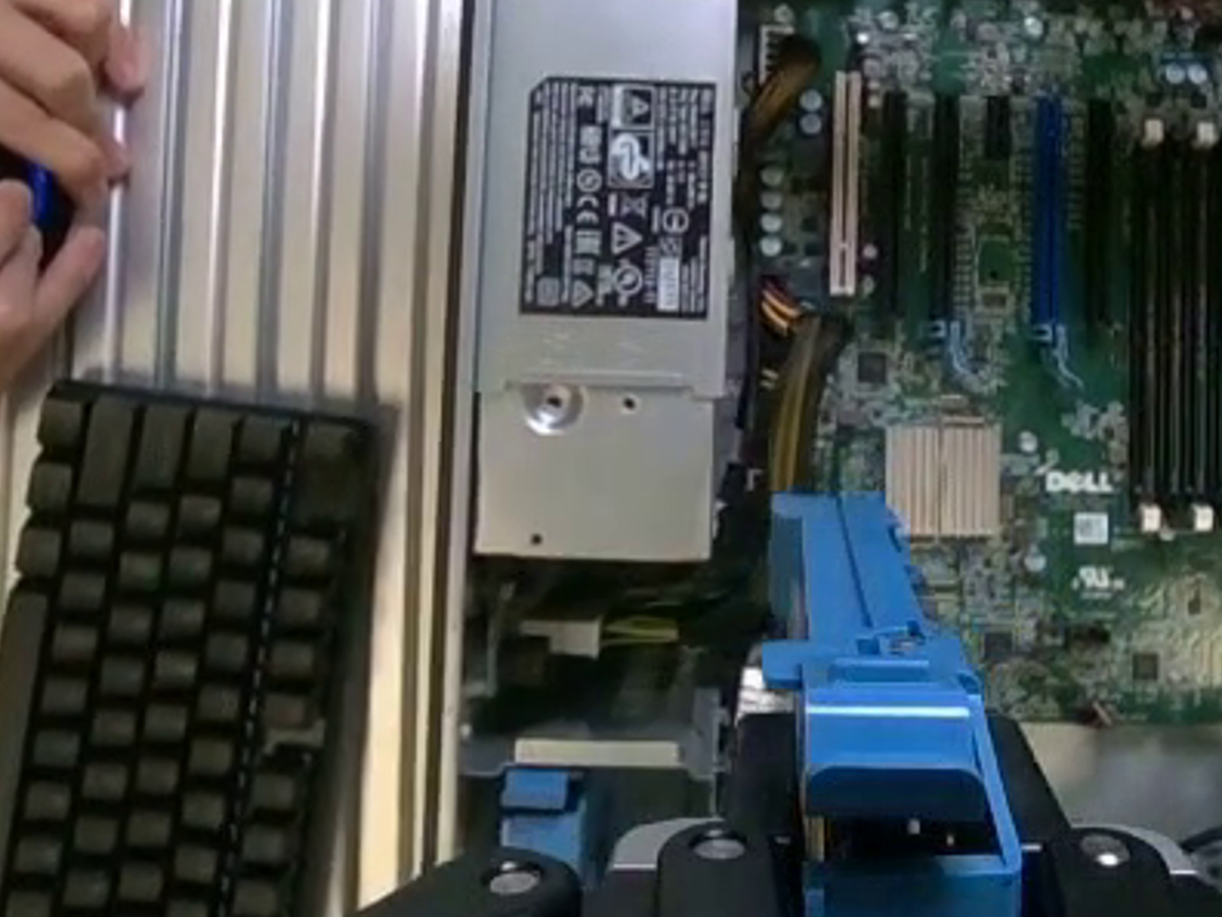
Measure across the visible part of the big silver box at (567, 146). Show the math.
Physical size ≈ 7.1 cm
Endpoints: (471, 144), (733, 150)
Size in pixels = √((733 − 471)² + (150 − 144)²) = 262 px
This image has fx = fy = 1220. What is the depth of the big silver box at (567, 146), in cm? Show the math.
Depth = focal length × physical size ÷ size in pixels = 1220 × 7.1 ÷ 262 = 33.1 cm
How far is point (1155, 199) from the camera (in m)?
0.489
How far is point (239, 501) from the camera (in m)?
0.452
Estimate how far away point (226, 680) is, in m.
0.449
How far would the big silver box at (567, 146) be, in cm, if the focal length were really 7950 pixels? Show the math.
Depth = focal length × physical size ÷ size in pixels = 7950 × 7.1 ÷ 262 = 215.4 cm
